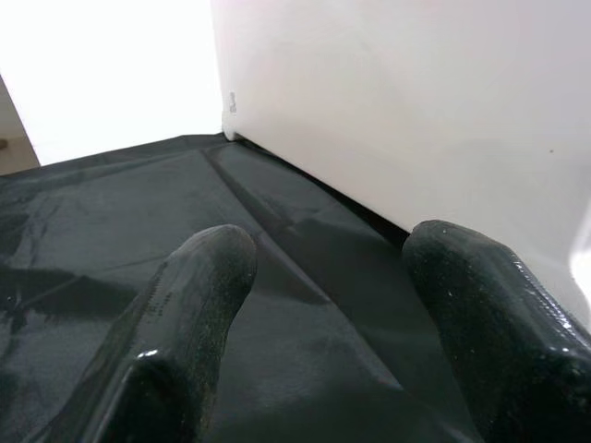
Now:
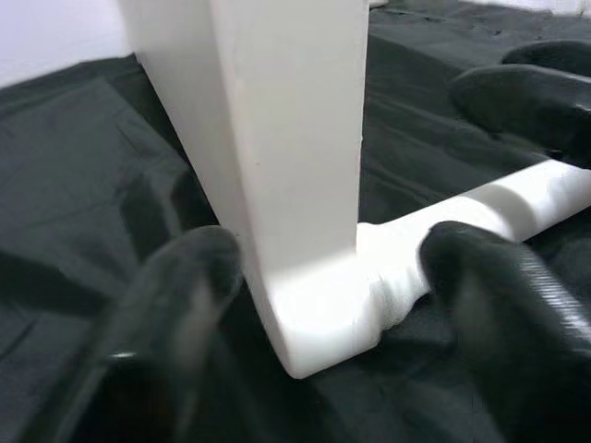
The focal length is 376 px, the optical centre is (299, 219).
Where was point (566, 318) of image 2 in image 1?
on the gripper
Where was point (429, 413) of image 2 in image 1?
out of view
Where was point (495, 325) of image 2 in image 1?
on the gripper
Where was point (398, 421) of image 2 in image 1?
out of view
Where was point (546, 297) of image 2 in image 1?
on the gripper
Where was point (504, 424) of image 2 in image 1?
on the gripper
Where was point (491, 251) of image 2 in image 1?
on the gripper
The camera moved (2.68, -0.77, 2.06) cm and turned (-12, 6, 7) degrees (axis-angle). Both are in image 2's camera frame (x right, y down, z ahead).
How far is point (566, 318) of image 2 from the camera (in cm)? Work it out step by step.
Same point in image 1: it moves with the camera, so can't triangulate
Depth by eye ~ 5.9 cm
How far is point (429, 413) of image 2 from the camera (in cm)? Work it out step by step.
Same point in image 1: out of view, so can't triangulate
Depth by eye ~ 13.4 cm
